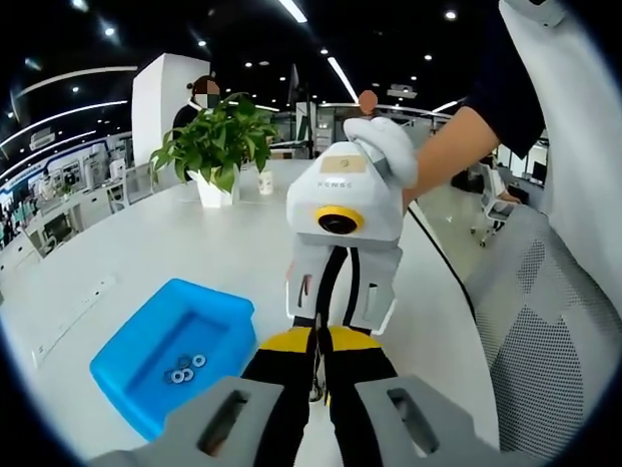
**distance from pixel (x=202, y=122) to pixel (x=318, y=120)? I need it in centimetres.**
557.7 cm

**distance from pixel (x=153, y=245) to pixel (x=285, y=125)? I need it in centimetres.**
528.5 cm

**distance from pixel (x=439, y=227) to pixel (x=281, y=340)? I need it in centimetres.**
272.0 cm

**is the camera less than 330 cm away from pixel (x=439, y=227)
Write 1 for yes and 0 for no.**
1

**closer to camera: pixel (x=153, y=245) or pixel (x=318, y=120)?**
pixel (x=153, y=245)

